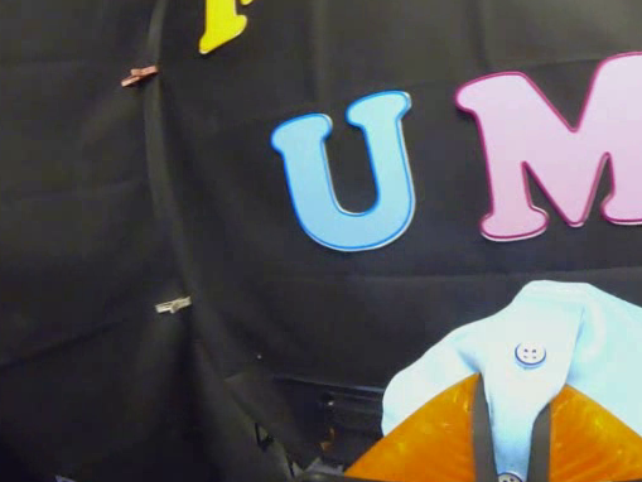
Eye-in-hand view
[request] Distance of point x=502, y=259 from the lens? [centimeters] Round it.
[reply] 67 centimetres from the camera.
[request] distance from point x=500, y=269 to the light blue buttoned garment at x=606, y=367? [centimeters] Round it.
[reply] Just about 61 centimetres.
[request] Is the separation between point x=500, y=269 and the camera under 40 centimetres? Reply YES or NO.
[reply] NO
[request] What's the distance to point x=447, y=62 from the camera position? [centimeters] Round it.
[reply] It's 63 centimetres away.
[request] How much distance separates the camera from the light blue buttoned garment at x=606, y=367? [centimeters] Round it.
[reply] The camera is 11 centimetres from the light blue buttoned garment at x=606, y=367.
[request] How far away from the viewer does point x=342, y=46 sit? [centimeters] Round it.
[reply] That's 75 centimetres.
